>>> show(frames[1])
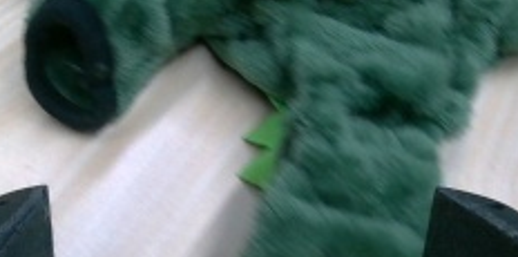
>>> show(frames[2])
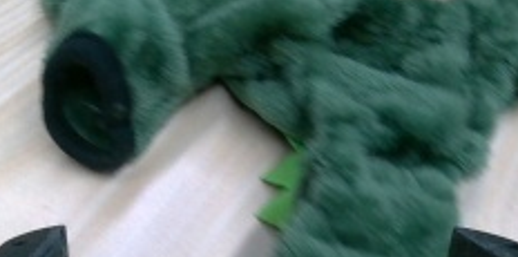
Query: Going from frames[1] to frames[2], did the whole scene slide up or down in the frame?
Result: down
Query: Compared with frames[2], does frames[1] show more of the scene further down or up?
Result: down
